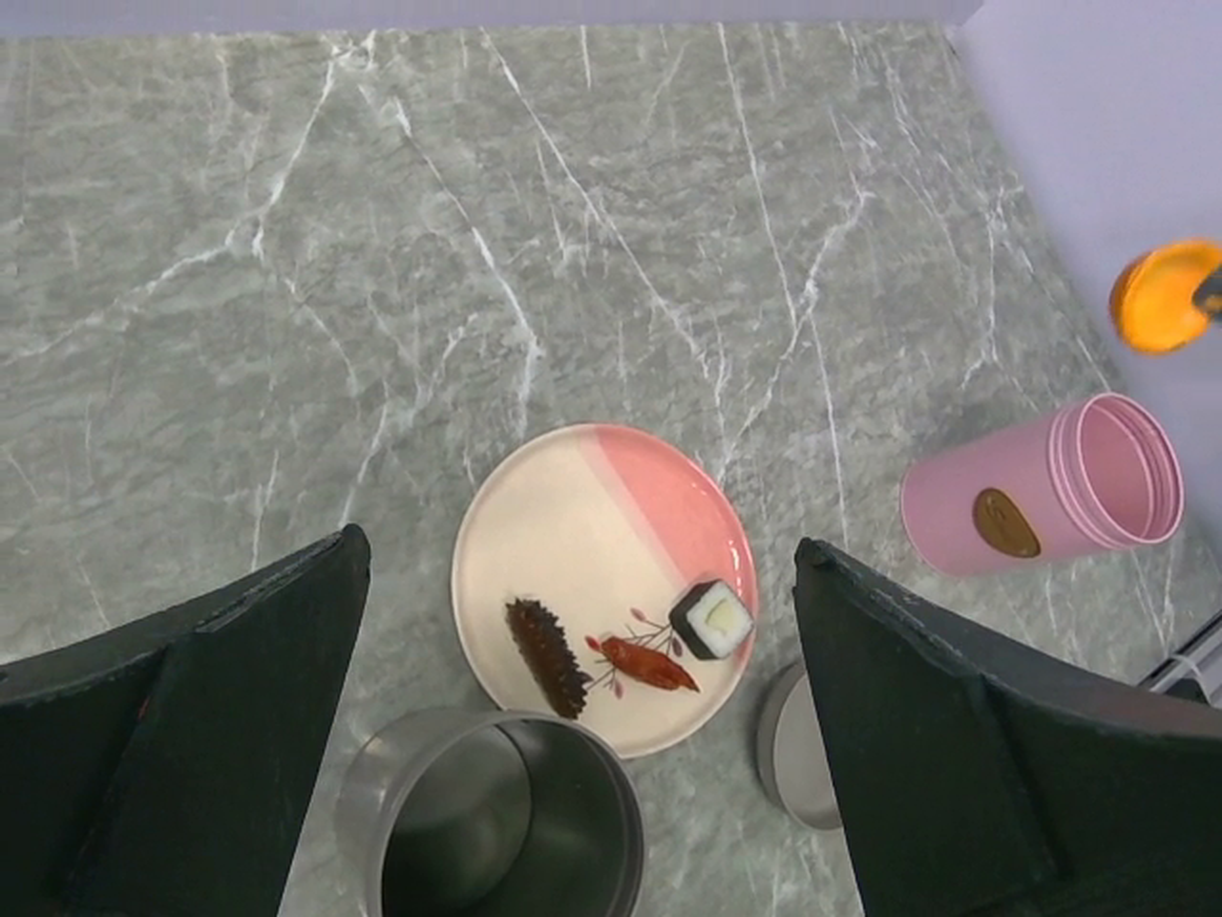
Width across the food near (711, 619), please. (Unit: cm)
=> 5 centimeters
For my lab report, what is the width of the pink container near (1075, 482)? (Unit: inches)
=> 4 inches
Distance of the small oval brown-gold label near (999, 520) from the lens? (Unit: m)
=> 0.53 meters
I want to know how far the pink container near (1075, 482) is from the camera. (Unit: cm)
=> 48 centimeters
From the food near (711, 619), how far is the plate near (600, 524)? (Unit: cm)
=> 9 centimeters
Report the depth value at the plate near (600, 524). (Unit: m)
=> 0.49 meters
